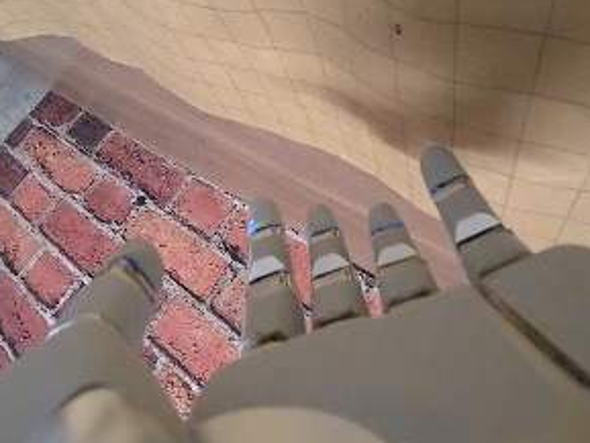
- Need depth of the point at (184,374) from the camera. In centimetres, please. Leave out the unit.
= 55.2
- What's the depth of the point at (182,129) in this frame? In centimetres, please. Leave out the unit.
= 49.9
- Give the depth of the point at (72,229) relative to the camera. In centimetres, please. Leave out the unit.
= 69.7
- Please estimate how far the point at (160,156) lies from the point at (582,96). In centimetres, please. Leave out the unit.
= 62.8
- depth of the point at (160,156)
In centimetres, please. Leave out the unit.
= 69.8
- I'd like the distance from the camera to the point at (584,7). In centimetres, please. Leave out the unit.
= 12.7
